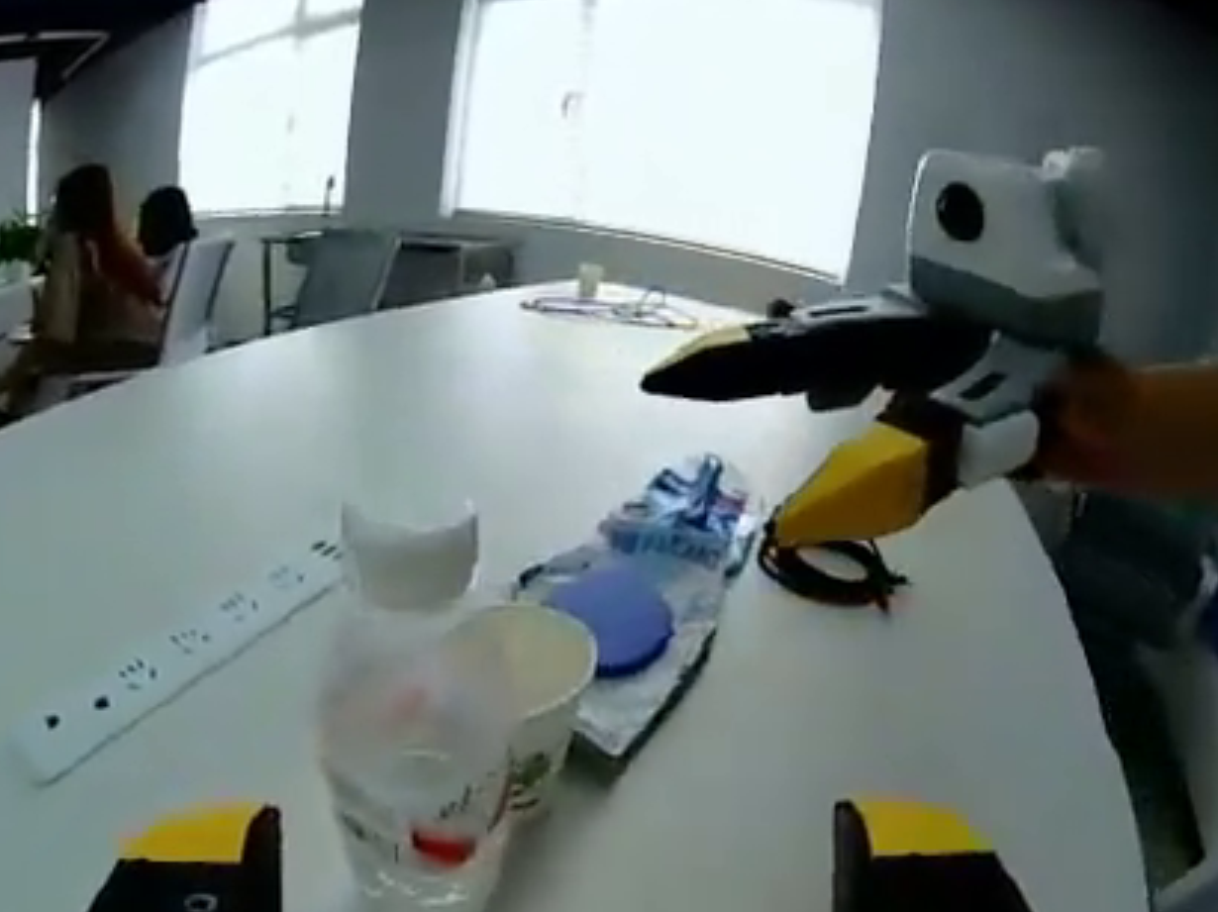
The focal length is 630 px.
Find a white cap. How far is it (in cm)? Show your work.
Location: (405, 568)
Endpoints: (346, 555), (476, 555)
Apparent size = 476 − 346 = 130 px
True size ≈ 3.1 cm
Distance from the camera = focal length × true size ÷ apparent size = 630 × 3.1 ÷ 130 = 15.0 cm
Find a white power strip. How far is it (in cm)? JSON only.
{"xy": [161, 666], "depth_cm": 31.2}
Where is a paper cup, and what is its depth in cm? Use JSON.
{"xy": [545, 646], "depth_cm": 25.9}
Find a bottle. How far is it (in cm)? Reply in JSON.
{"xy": [417, 696], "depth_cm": 15.1}
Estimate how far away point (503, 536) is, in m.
0.487
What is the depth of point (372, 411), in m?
0.698
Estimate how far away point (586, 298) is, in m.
1.596
